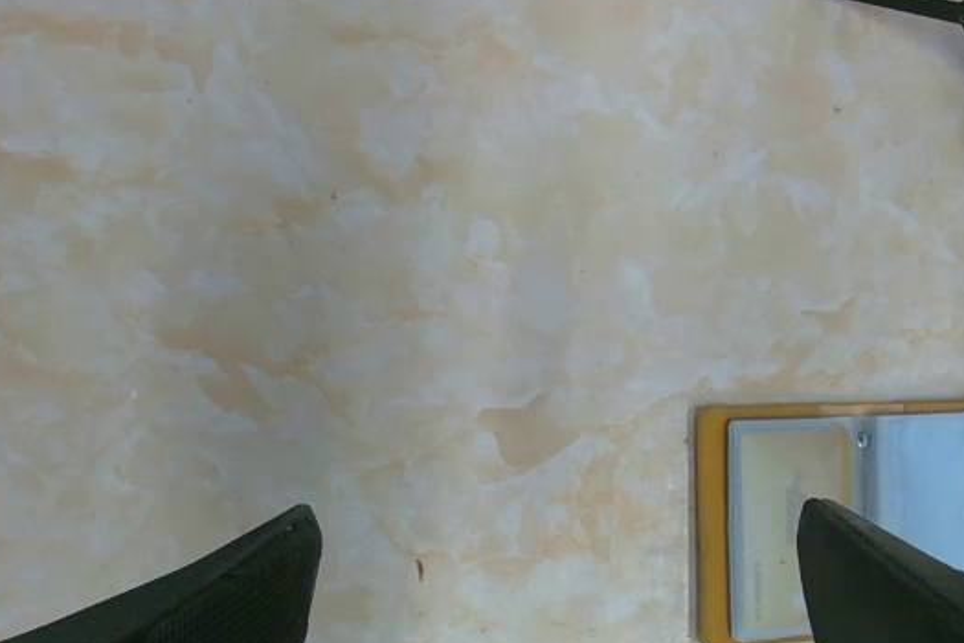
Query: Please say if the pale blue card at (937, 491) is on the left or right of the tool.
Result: right
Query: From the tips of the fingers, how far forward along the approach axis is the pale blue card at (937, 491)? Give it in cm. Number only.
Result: 12.4
